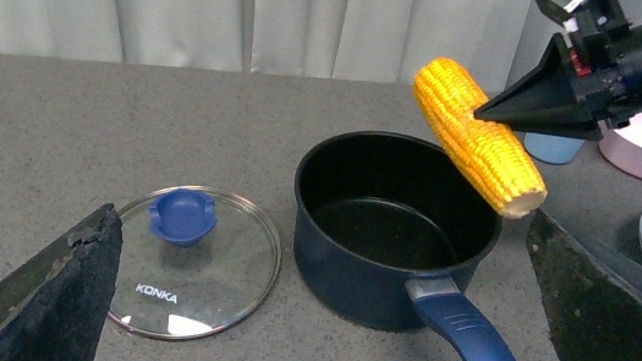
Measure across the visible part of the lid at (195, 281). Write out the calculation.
Physical span ≈ 12.3 cm
Edges: (189, 337), (205, 188)
Span in pixels = √((205 − 189)² + (337 − 188)²) = 150 px
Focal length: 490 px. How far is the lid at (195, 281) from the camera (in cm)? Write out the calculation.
Distance = focal length × physical span ÷ span in pixels = 490 × 12.3 ÷ 150 = 40.2 cm
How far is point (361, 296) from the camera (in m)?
0.367
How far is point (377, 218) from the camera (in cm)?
48.8
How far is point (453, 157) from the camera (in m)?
0.361
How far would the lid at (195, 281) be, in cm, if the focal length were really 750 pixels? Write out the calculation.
Distance = focal length × physical span ÷ span in pixels = 750 × 12.3 ÷ 150 = 61.5 cm
